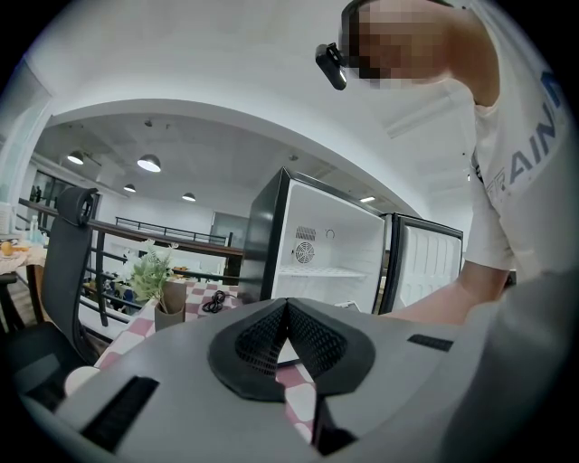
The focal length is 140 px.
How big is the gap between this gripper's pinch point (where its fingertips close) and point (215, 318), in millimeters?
65

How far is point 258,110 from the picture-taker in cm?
94.7

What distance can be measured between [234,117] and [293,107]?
607mm

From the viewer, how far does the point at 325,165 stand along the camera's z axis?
9.177ft

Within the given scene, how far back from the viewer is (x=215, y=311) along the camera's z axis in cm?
47.2

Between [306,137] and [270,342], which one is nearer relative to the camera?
[270,342]

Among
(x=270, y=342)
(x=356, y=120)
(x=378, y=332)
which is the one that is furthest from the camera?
(x=356, y=120)

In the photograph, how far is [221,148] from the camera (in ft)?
8.161

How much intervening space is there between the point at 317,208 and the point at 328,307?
32.8cm

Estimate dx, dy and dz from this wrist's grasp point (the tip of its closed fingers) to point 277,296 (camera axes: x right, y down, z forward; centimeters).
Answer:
(-4.4, 18.2, 36.8)

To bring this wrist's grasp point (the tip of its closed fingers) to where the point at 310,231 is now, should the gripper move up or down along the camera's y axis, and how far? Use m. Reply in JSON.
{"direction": "up", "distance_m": 0.057}

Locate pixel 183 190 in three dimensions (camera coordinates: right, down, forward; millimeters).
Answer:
(-3494, -1433, 3853)

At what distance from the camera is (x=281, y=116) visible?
103.5cm

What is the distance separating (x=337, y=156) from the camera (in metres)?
1.309

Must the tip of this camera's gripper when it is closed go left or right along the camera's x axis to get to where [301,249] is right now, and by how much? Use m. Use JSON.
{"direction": "right", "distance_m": 0.047}

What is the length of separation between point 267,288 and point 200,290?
62.4 cm

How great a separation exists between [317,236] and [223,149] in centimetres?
304.9

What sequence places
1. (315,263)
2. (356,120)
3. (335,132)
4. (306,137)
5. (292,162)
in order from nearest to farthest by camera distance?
(315,263), (306,137), (335,132), (356,120), (292,162)

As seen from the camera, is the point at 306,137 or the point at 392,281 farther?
the point at 306,137

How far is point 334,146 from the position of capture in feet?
4.135

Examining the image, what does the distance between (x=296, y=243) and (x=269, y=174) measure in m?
3.330

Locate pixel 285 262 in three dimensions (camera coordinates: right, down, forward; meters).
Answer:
(-0.006, 0.107, 0.481)

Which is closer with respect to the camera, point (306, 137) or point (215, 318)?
point (215, 318)

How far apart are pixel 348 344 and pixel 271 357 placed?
2.62 inches

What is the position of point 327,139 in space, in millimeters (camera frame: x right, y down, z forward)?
(415, -968, 1229)

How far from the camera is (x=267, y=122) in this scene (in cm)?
99.6

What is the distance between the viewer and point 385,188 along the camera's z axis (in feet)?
5.571
